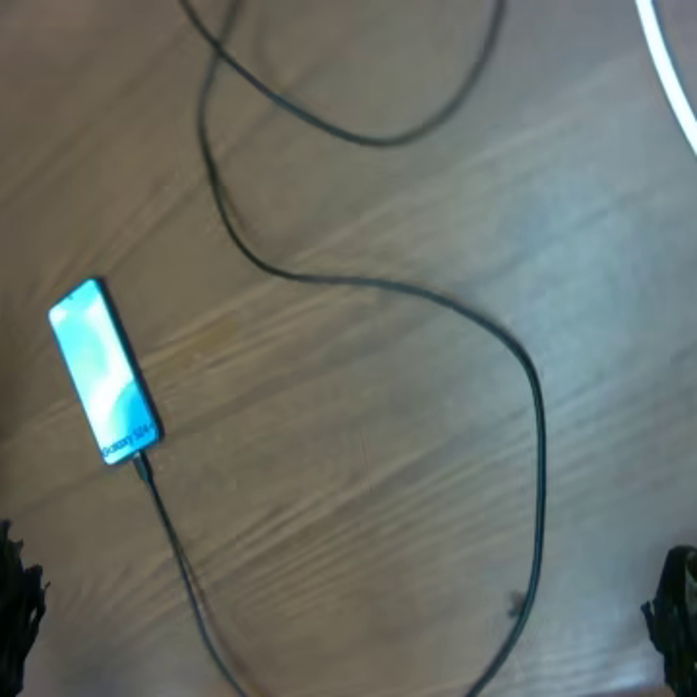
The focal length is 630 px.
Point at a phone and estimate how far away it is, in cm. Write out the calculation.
Position in the image: (117, 403)
Opposite edges: (71, 290), (136, 452)
Size in the image = sqrt((136 - 71)^2 + (452 - 290)^2) = 175 px
True size ≈ 15.9 cm
Depth = focal length * true size / size in the image = 630 * 15.9 / 175 = 57.2 cm
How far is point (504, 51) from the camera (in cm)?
38.6
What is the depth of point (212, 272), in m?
0.505
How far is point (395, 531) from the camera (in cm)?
45.1
